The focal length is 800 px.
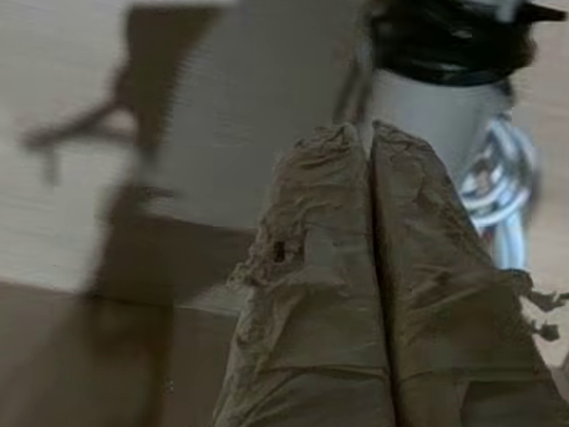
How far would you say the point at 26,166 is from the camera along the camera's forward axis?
29.7 cm

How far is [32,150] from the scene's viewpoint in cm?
29.4

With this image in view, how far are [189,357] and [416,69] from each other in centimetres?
15.6

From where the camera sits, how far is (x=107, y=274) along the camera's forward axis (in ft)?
1.068

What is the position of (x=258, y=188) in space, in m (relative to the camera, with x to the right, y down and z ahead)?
(-0.009, -0.009, 0.309)

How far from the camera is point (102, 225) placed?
0.313 metres

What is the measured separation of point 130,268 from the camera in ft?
1.063

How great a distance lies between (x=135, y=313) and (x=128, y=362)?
25 mm

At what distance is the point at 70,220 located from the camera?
31.0 centimetres

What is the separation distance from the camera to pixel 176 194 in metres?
0.307

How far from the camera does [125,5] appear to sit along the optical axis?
0.269m

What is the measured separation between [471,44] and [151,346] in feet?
0.576

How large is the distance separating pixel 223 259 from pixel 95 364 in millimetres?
63

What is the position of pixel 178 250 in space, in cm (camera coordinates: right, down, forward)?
(-4.1, 1.5, 32.1)

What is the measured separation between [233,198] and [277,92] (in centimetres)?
4.6

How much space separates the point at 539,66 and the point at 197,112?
0.123 metres

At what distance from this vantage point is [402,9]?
9.11 inches

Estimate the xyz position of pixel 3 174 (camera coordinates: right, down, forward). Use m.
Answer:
(-0.103, -0.014, 0.298)
